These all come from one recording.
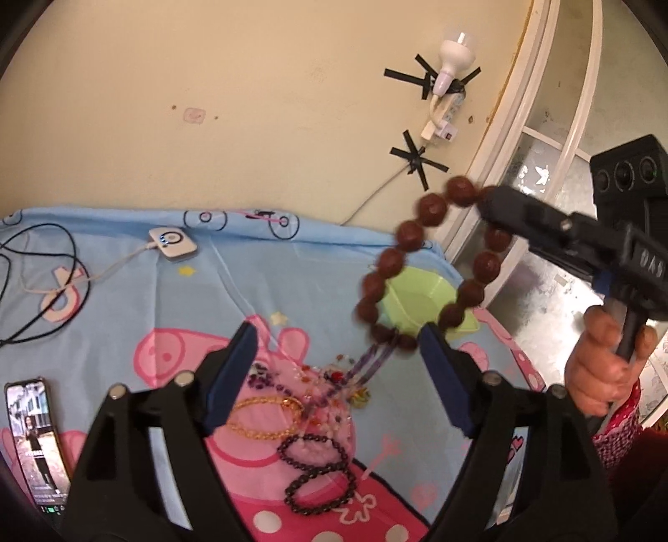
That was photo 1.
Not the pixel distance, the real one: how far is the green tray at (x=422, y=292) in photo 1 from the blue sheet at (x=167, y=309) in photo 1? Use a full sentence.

The distance from the green tray at (x=422, y=292) in photo 1 to the blue sheet at (x=167, y=309) in photo 1 is 18.2 in.

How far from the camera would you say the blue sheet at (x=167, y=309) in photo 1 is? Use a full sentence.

The camera's distance to the blue sheet at (x=167, y=309) in photo 1 comes out to 10.5 in.

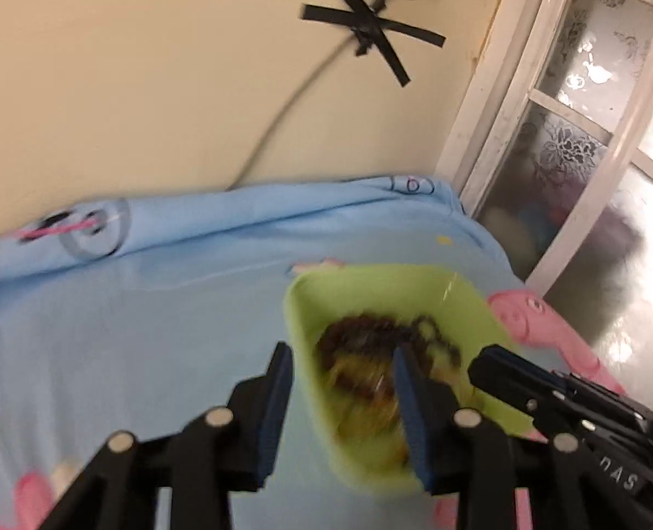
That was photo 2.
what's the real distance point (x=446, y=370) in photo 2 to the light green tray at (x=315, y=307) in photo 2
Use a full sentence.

distance from point (x=446, y=370) in photo 2 to the light green tray at (x=315, y=307) in photo 2 is roughly 4.9 in

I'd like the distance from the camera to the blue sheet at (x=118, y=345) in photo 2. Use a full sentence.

Looking through the camera, the blue sheet at (x=118, y=345) in photo 2 is about 8.7 in away.

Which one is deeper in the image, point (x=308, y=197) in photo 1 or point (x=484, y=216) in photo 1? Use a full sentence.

Comparing point (x=308, y=197) in photo 1 and point (x=484, y=216) in photo 1, the more distant object is point (x=308, y=197) in photo 1.

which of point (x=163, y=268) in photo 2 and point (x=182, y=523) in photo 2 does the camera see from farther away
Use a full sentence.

For point (x=163, y=268) in photo 2 versus point (x=182, y=523) in photo 2, the deeper object is point (x=163, y=268) in photo 2.

